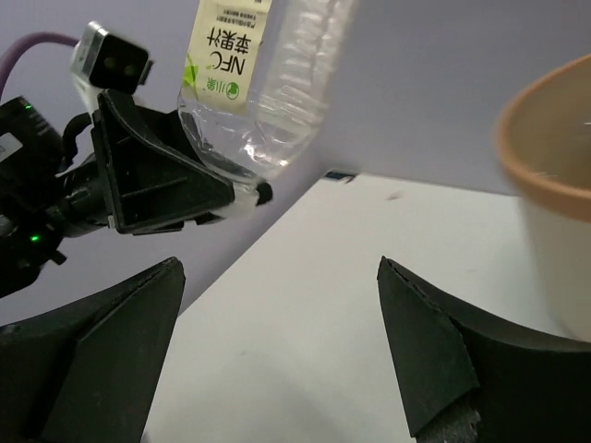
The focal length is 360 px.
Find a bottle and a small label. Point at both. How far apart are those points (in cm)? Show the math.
Bottle: pixel (249, 136), depth ~ 22.9 cm
Small label: pixel (228, 28), depth ~ 20.5 cm
Gap across the image ~ 5.7 cm
Depth gap = 22.9 - 20.5 = 2.4 cm
Total distance = sqrt(gap across the image**2 + depth gap**2) = sqrt(5.7**2 + 2.4**2) = 6.2 cm
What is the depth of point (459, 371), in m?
0.08
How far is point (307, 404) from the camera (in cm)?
51.3
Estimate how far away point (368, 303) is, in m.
0.59
